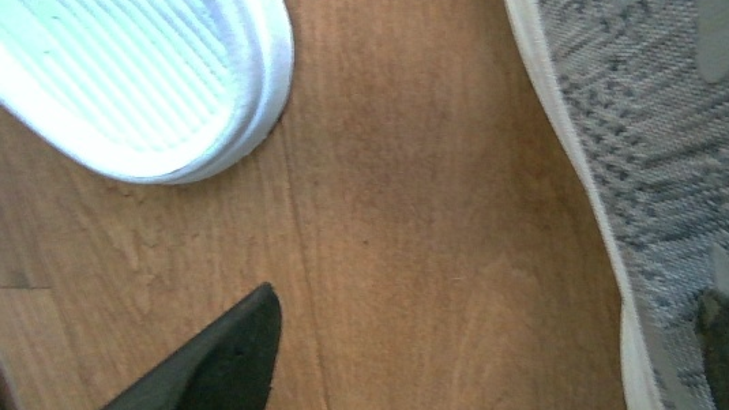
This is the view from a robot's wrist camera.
The lateral shift required before the jaws line up with the shoe at pixel (146, 45) is 3.4 inches to the left.
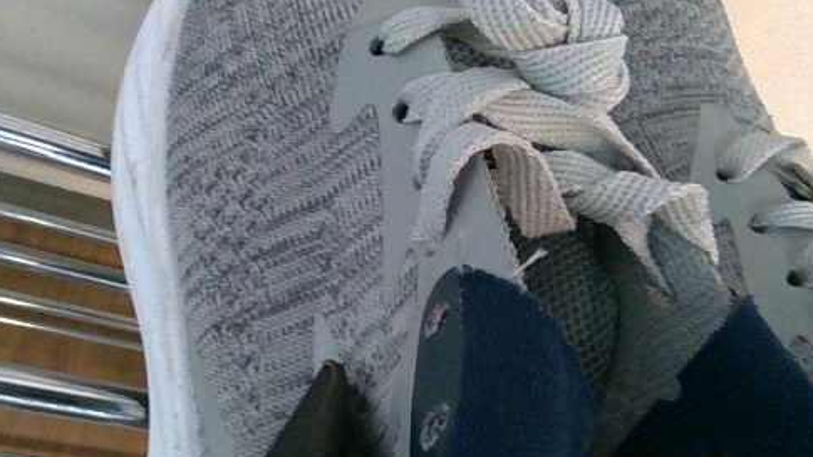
The lateral shift required before the jaws line up with the shoe at pixel (795, 246) is 3.2 inches to the right.
